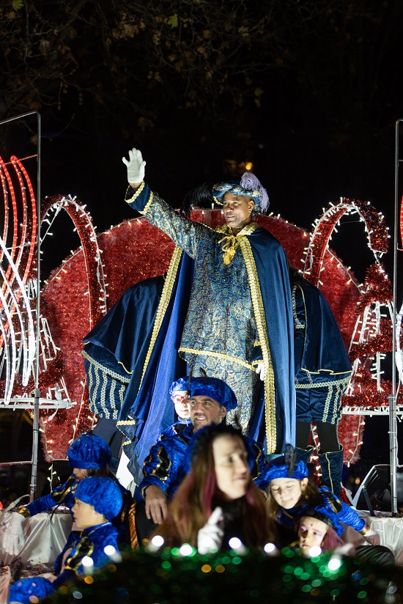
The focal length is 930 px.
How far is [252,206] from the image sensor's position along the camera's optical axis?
523 cm

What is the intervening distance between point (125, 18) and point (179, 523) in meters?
5.91

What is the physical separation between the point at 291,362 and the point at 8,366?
1725 mm

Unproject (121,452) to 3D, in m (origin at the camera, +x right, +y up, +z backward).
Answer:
(-0.48, -0.92, -5.70)

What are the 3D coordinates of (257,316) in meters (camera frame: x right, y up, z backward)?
(0.30, -0.08, -4.97)

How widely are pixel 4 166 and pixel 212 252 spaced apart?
154cm

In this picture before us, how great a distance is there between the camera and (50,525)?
5.11 m

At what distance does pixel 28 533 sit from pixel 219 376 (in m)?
1.38

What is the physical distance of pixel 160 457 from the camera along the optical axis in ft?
13.9

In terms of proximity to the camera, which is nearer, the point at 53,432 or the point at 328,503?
the point at 328,503

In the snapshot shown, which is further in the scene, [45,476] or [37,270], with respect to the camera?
[45,476]

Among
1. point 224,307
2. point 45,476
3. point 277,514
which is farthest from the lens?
point 45,476

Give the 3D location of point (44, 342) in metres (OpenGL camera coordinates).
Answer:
(-1.02, -0.26, -6.07)

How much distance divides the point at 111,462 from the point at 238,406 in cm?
87

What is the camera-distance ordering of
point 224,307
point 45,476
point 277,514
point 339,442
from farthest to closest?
point 45,476
point 339,442
point 224,307
point 277,514

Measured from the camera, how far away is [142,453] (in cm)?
505

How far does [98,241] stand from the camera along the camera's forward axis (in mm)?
6387

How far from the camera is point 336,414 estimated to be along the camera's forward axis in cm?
552

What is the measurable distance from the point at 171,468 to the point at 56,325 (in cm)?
232

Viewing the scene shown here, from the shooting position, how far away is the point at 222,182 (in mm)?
5145

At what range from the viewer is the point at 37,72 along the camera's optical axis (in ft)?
26.1

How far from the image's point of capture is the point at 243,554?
8.54 ft

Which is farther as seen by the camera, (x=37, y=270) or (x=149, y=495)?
(x=37, y=270)
